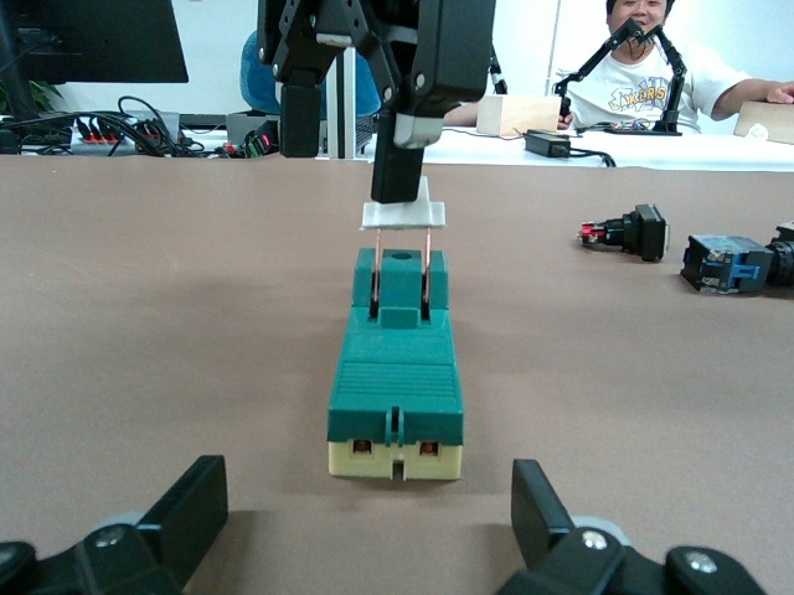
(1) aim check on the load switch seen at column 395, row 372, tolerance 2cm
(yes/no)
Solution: no
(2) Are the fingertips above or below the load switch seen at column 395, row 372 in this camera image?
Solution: below
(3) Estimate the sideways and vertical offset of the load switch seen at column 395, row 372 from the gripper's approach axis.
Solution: right: 0.8cm, then up: 3.8cm
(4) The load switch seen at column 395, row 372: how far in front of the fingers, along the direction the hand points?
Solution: 0.6cm
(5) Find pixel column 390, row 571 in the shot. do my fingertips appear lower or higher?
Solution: higher
